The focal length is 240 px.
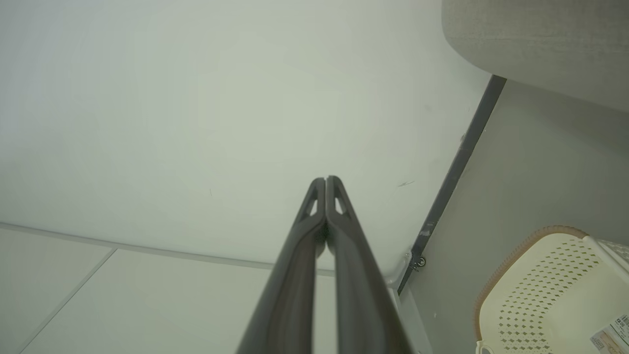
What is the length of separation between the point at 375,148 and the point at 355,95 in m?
0.190

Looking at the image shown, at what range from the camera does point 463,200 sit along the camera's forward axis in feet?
2.800

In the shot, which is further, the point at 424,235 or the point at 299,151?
the point at 424,235

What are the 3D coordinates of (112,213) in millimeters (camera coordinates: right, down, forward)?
(-821, 71, 977)

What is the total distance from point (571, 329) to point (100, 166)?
1.387 metres

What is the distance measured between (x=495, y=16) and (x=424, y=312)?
1042mm

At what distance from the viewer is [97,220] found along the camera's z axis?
100.1 centimetres

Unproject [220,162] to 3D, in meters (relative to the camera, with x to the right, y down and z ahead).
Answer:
(-0.326, -0.119, 0.854)

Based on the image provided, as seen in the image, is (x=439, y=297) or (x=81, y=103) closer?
(x=81, y=103)

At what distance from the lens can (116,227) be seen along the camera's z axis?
102.1 centimetres

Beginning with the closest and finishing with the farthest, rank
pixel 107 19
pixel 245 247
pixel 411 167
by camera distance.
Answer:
pixel 107 19 < pixel 411 167 < pixel 245 247

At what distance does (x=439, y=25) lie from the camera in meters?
0.616

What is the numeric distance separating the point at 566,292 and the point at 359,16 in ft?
2.571

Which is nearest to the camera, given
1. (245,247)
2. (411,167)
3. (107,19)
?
(107,19)

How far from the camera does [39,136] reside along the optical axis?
0.786m

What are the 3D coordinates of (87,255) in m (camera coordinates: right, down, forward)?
(-0.923, 0.245, 0.967)

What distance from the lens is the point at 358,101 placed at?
74.4cm

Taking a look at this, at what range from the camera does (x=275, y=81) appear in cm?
71.0

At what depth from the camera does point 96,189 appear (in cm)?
91.2

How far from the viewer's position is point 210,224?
3.318ft

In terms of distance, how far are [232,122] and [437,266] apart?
0.933 m

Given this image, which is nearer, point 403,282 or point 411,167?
point 411,167

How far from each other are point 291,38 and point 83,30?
1.840 ft
